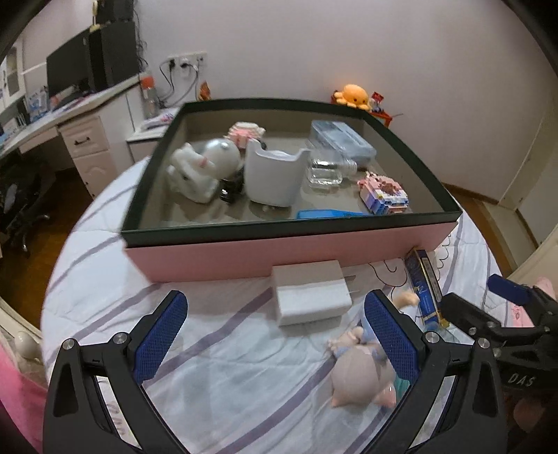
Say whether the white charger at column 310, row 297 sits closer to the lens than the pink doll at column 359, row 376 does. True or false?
false
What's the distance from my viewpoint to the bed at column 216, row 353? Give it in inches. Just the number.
4.6
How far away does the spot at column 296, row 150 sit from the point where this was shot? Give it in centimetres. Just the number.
27.1
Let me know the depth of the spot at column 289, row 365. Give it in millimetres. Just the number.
118
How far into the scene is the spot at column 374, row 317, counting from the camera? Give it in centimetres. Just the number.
9.2
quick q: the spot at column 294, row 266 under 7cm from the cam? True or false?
false
